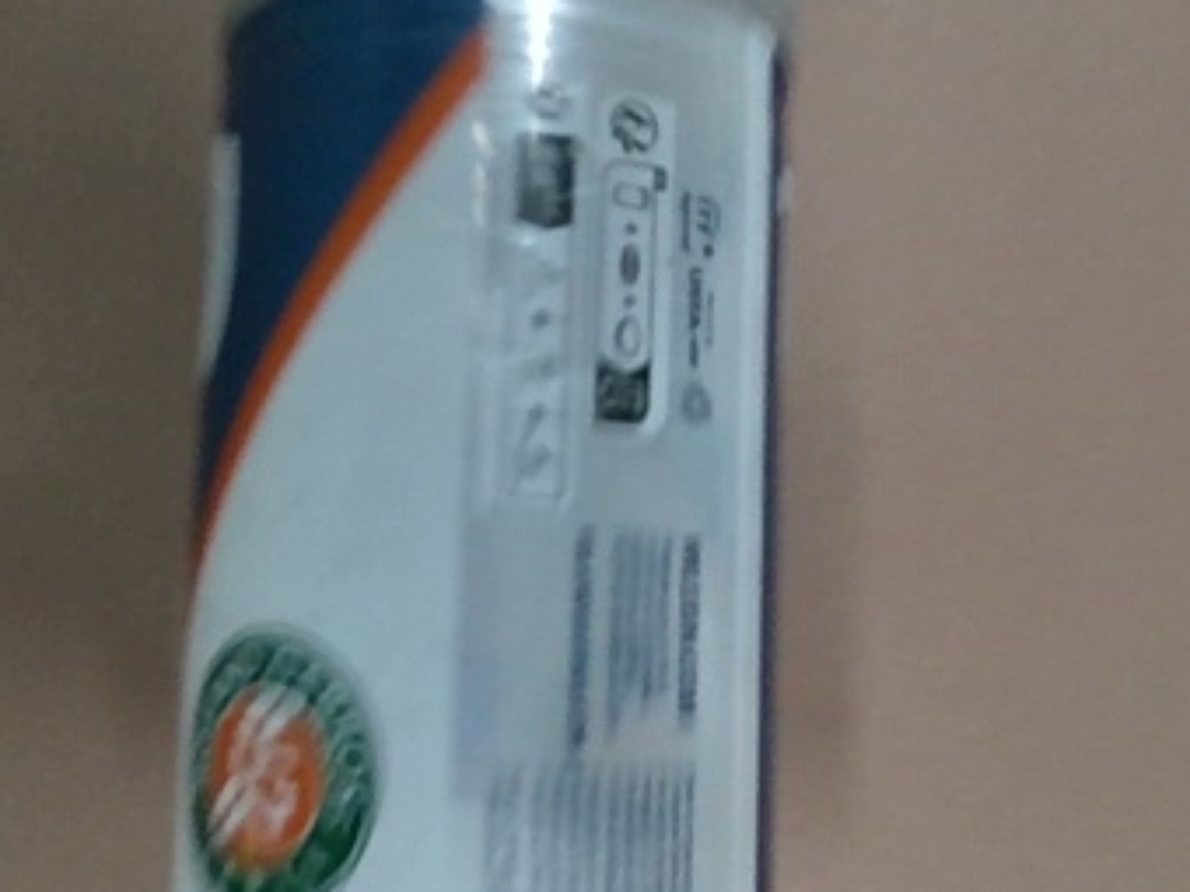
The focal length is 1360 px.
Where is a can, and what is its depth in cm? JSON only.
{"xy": [484, 606], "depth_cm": 12.8}
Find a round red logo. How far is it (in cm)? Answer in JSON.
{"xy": [281, 771], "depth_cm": 12.9}
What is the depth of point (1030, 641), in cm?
23.3
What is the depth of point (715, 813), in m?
0.138
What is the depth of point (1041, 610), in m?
0.235
